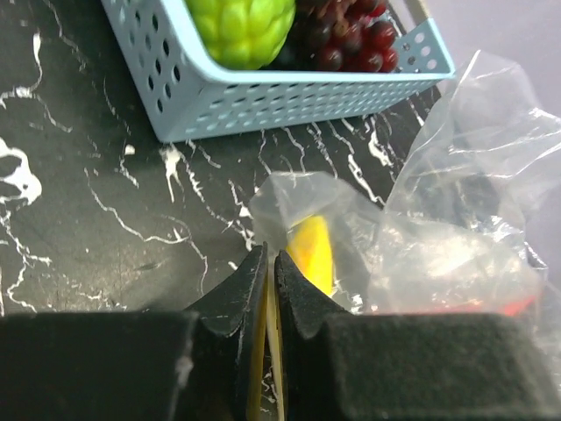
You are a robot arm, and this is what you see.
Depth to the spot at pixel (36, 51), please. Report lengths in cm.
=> The depth is 18.7 cm.
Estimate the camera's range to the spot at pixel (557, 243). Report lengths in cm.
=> Roughly 54.3 cm from the viewpoint.
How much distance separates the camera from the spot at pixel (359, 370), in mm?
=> Roughly 30 mm from the viewpoint.
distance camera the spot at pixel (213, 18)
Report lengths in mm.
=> Close to 155 mm.
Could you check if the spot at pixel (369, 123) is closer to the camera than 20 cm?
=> No.
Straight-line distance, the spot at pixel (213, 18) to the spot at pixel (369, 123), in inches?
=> Straight line: 9.9 in.
